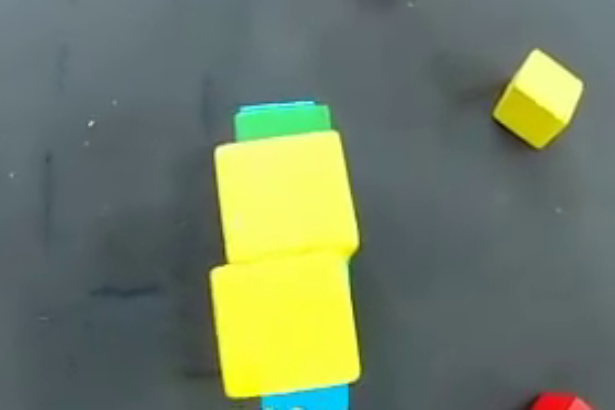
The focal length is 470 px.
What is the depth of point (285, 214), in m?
0.11
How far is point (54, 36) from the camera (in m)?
0.23
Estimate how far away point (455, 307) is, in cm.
19.0
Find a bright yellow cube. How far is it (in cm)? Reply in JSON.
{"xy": [283, 186], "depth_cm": 11.3}
